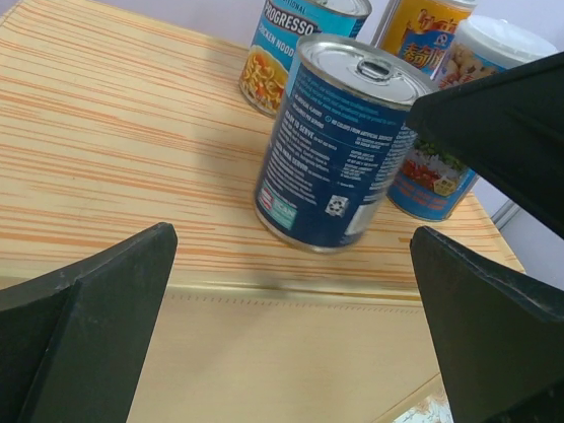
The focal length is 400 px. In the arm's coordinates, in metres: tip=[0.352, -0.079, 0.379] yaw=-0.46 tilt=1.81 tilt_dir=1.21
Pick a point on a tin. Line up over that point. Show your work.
Tin: pixel (430, 1)
Spot straight below the gripper: (236, 335)
Offset right in the picture ≈ 0.087 m
Offset up in the picture ≈ 0.232 m
Picture right, in the arm's axes = (cos(yaw), sin(yaw)) = (cos(-0.46), sin(-0.46)) = (0.896, -0.444)
Picture up, in the arm's axes = (-sin(yaw), cos(yaw)) = (0.444, 0.896)
Move = offset right × picture right + offset up × picture up = 0.087 × (0.896, -0.444) + 0.232 × (0.444, 0.896) = (0.181, 0.169) m
New position = tip + move = (0.352, -0.079) + (0.181, 0.169) = (0.533, 0.090) m
Distance to move = √(0.181² + 0.169²) = 0.248 m
Lined up to begin with (within 0.02 m)? 0.248 ≥ 0.02, so no
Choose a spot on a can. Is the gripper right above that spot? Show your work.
Can: pixel (340, 141)
Spot straight below the gripper: (236, 335)
Offset right in the picture ≈ 0.023 m
Offset up in the picture ≈ 0.067 m
Picture right, in the arm's axes = (cos(yaw), sin(yaw)) = (cos(-0.46), sin(-0.46)) = (0.896, -0.444)
Picture up, in the arm's axes = (-sin(yaw), cos(yaw)) = (0.444, 0.896)
Move = offset right × picture right + offset up × picture up = 0.023 × (0.896, -0.444) + 0.067 × (0.444, 0.896) = (0.050, 0.050) m
New position = tip + move = (0.352, -0.079) + (0.050, 0.050) = (0.402, -0.029) m
Distance to move = √(0.050² + 0.050²) = 0.071 m
Lined up (within 0.02 m)? 0.071 ≥ 0.02, so no
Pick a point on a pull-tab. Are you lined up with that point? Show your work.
Pull-tab: pixel (375, 70)
Spot straight below the gripper: (236, 335)
Offset right in the picture ≈ 0.037 m
Offset up in the picture ≈ 0.114 m
Picture right, in the arm's axes = (cos(yaw), sin(yaw)) = (cos(-0.46), sin(-0.46)) = (0.896, -0.444)
Picture up, in the arm's axes = (-sin(yaw), cos(yaw)) = (0.444, 0.896)
Move = offset right × picture right + offset up × picture up = 0.037 × (0.896, -0.444) + 0.114 × (0.444, 0.896) = (0.084, 0.086) m
New position = tip + move = (0.352, -0.079) + (0.084, 0.086) = (0.436, 0.007) m
Distance to move = √(0.084² + 0.086²) = 0.120 m
Lined up (within 0.02 m)? 0.120 ≥ 0.02, so no
